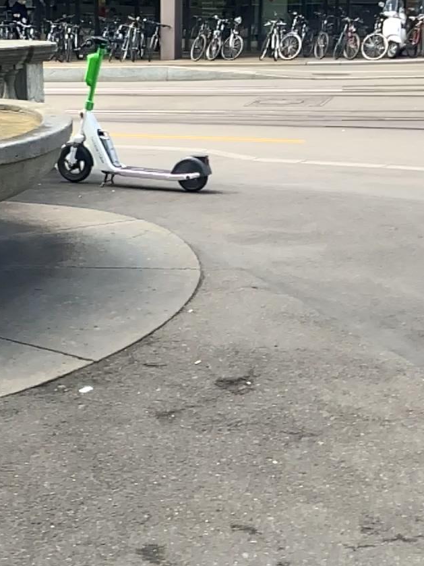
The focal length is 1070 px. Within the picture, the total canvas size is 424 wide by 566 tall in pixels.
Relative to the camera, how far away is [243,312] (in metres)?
4.93

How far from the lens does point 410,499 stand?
127 inches

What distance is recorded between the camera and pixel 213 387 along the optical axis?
4.06 m

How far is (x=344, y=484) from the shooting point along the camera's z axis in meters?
3.32

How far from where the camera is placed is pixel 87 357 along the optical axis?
4.33 m
